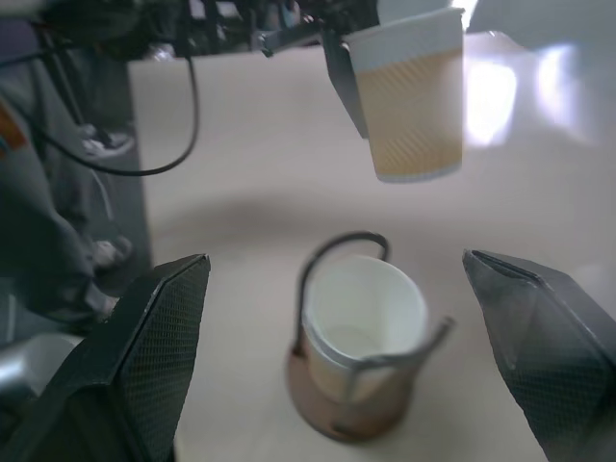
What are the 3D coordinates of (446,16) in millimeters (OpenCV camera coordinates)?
(72, -109, 191)

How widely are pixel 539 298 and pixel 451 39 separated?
0.174 metres

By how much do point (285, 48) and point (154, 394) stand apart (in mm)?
228

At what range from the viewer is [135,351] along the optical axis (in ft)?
0.201

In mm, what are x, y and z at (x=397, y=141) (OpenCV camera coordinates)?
(55, -53, 226)

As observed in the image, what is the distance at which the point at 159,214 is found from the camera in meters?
0.421

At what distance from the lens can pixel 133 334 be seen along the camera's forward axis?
0.063 meters

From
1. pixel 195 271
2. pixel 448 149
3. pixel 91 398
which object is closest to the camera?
pixel 91 398

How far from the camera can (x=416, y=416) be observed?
28.7 cm

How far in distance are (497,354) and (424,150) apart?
0.158m

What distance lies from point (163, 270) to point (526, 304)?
0.248ft

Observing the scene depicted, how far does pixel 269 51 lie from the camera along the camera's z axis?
0.802 feet

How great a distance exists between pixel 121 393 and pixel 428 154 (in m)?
0.208

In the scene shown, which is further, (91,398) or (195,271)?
(195,271)

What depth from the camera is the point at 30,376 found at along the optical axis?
378 millimetres

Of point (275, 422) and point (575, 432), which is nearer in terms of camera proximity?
point (575, 432)

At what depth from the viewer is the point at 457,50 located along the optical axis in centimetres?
20.3

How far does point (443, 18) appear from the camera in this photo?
19.1cm

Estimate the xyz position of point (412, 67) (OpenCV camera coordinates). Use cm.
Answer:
(5.8, -8.7, 20.2)

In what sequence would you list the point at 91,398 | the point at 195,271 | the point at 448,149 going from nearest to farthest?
the point at 91,398, the point at 195,271, the point at 448,149

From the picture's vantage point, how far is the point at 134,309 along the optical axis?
6.8cm

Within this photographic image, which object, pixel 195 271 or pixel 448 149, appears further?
pixel 448 149
